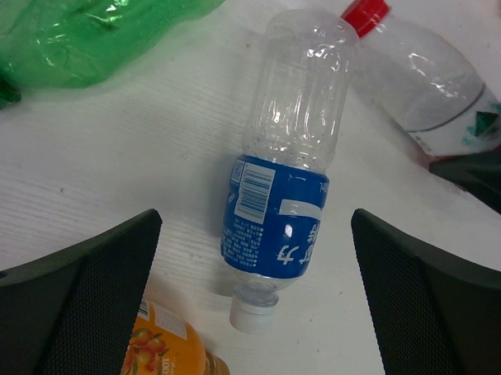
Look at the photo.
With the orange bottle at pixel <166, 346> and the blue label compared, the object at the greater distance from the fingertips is the orange bottle.
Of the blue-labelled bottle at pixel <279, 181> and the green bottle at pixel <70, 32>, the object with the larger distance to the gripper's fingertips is the green bottle.
